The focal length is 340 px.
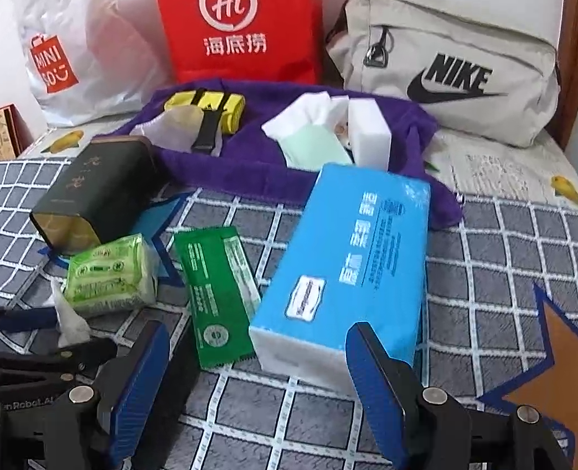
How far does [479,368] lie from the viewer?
194mm

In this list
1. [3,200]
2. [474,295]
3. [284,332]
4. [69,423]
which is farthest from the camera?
[3,200]

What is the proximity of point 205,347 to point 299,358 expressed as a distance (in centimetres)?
7.2

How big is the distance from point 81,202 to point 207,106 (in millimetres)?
243

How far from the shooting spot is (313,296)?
0.586 feet

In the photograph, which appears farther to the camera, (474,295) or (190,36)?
(190,36)

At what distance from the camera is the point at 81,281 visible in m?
0.23

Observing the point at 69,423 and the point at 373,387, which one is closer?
the point at 69,423

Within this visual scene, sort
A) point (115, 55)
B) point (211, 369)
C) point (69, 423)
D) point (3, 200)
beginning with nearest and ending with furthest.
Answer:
point (69, 423), point (211, 369), point (3, 200), point (115, 55)

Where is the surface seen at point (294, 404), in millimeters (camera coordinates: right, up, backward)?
(5, -102, -187)

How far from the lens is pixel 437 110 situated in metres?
0.40

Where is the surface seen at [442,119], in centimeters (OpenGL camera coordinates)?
(20.9, 15.4, -40.9)

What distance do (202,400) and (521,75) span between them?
523 millimetres

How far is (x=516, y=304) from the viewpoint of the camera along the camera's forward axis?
9.02 inches

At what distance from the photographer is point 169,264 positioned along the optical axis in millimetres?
270

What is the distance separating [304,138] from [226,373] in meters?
0.24

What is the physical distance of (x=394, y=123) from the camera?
394 millimetres

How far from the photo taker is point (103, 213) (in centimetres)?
25.1

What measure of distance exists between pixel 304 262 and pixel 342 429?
102mm

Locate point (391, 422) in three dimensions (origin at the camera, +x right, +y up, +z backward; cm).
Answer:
(2.7, -4.7, -7.4)

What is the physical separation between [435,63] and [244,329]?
39.2cm

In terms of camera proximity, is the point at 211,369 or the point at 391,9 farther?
the point at 391,9

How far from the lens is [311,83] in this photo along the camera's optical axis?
1.522ft
